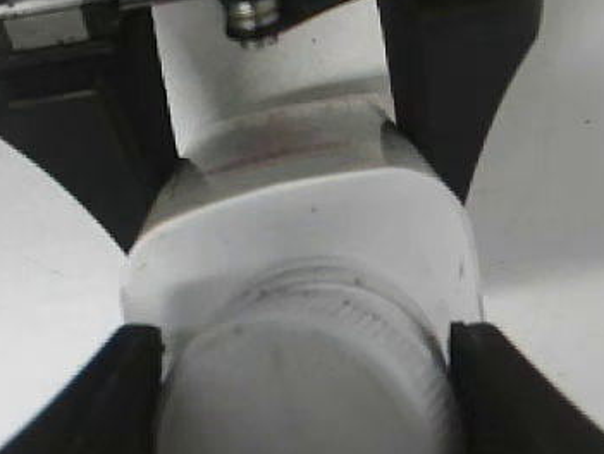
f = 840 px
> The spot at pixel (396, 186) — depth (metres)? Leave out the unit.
0.130
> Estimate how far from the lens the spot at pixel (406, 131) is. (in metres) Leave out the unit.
0.159
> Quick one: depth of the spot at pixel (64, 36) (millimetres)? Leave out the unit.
150
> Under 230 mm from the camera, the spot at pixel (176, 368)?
Yes.
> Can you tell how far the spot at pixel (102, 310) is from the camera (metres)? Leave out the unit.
0.238
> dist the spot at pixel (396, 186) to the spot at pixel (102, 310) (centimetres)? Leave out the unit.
13.3
